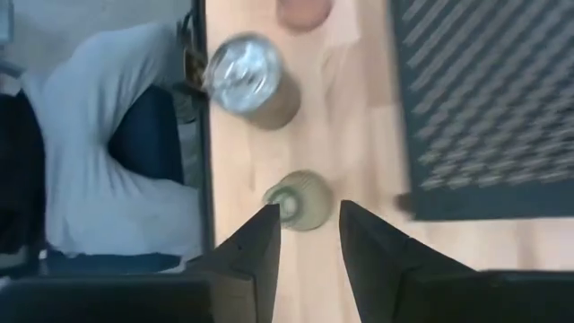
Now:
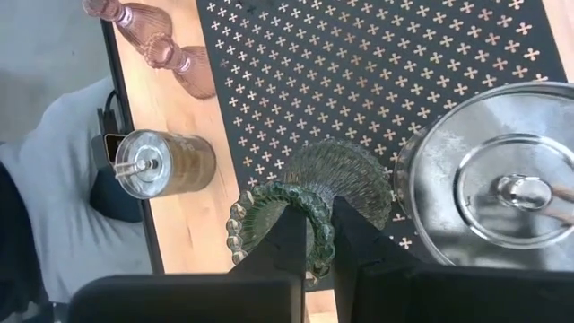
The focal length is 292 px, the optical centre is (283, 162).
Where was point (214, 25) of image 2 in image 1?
out of view
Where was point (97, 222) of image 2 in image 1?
[115, 170]
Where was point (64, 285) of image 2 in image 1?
[68, 232]
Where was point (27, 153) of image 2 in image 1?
[53, 85]
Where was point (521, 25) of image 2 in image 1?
out of view
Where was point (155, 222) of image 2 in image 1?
[213, 160]
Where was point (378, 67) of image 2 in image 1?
out of view
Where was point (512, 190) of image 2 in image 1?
out of view
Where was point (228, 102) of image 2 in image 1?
out of view
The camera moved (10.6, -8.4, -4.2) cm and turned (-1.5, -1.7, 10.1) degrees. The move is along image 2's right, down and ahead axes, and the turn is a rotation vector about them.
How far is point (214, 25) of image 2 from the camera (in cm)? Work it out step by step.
Same point in image 1: out of view, so can't triangulate
Depth: about 23.1 cm
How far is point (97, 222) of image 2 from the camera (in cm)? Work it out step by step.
Same point in image 1: (115, 170)
Lens distortion: small
Without the rotation = (115, 170) rotated by (1.5, 1.7, -10.1) degrees = (130, 190)
Parallax in x = 130 - 97 = 33 px
Pixels from centre = 130 - 283 = -153 px
Depth = (focal length * move right - pixels from centre * move ahead) / parallax = (292 * 10.6 - (-153) * (-4.2)) / 33 = (3095.2 - 642.6) / 33 = 2452.6 / 33 = 74.3 cm
